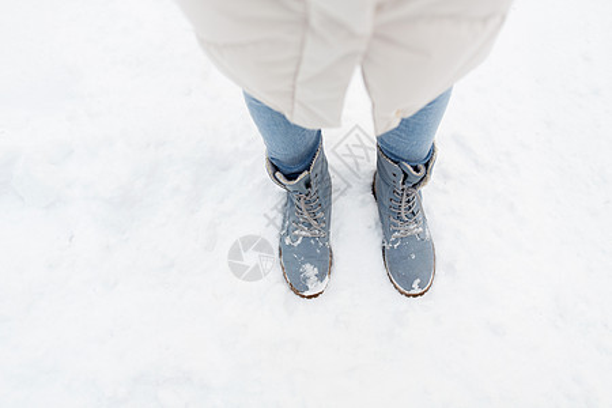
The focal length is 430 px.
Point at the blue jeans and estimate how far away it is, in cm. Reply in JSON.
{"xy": [306, 142], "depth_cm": 68.9}
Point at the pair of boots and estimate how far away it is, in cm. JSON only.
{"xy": [392, 215], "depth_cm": 83.8}
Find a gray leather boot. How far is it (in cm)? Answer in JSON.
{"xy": [306, 227], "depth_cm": 85.4}
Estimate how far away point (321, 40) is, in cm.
38.1
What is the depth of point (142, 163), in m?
0.986
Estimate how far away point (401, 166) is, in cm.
72.2
